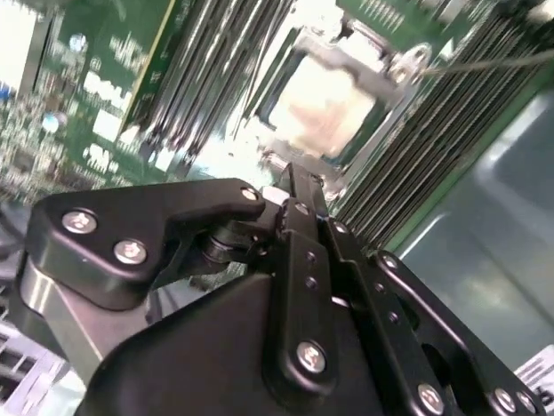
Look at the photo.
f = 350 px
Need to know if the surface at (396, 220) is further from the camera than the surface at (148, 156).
yep
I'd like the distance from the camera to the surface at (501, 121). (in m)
0.188 m
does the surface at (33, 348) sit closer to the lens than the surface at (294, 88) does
nope
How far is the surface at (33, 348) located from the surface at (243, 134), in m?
0.186 m
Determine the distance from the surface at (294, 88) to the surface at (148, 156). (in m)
0.083 m
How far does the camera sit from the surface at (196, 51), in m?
0.173 m
